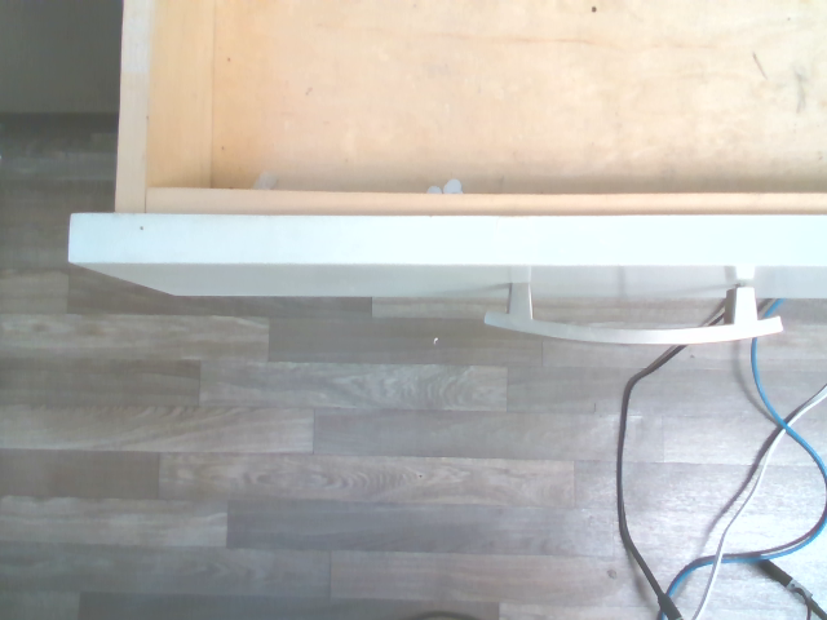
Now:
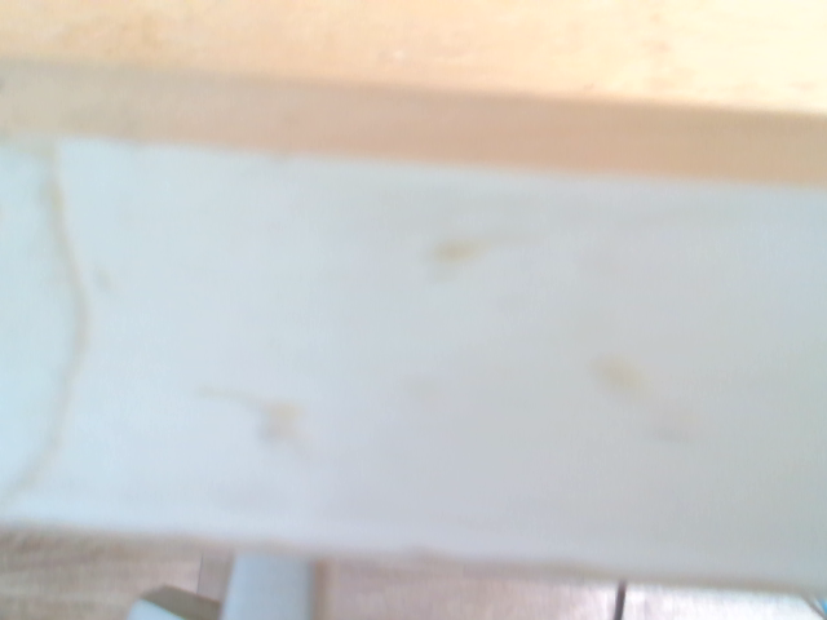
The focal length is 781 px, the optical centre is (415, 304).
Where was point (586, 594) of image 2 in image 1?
[598, 420]
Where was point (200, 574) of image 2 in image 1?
[315, 429]
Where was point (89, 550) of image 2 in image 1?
[232, 420]
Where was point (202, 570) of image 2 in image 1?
[316, 426]
